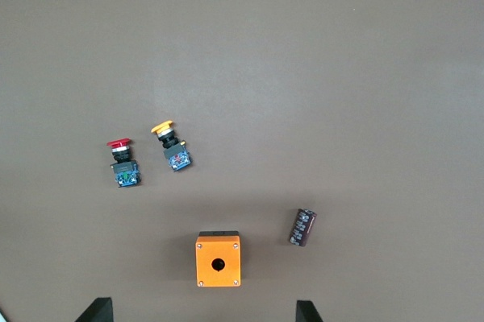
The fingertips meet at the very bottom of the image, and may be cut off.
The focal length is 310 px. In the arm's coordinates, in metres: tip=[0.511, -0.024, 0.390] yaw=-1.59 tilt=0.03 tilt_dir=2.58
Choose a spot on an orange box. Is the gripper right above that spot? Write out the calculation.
Orange box: at (219, 259)
Going straight down, the gripper lands at: (223, 196)
Offset right in the image ≈ -0.006 m
Offset up in the image ≈ -0.099 m
Image right, in the arm's axes = (cos(yaw), sin(yaw)) = (cos(-1.59), sin(-1.59)) = (-0.019, -1.000)
Image up, in the arm's axes = (-sin(yaw), cos(yaw)) = (1.000, -0.019)
Move = offset right · image right + offset up · image up = -0.006 · (-0.019, -1.000) + (-0.099) · (1.000, -0.019) = (-0.099, 0.008) m
Target = tip + move = (0.511, -0.024) + (-0.099, 0.008) = (0.412, -0.016) m
Length of the move = √((-0.099)² + 0.008²) = 0.099 m
Lined up (within 0.02 m)? 0.099 ≥ 0.02, so no
